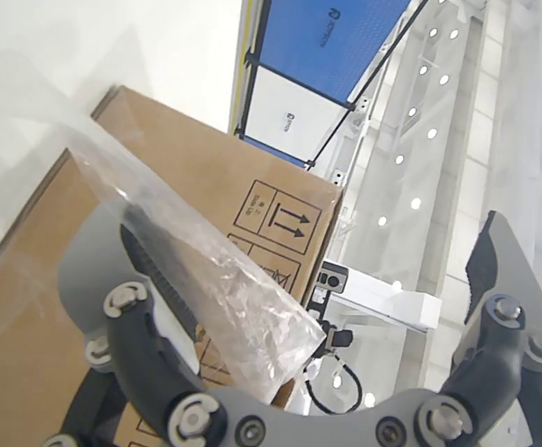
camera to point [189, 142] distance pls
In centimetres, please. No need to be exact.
21 centimeters.
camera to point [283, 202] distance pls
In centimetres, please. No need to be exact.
22 centimeters.
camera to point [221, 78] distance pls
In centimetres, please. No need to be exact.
43 centimeters.
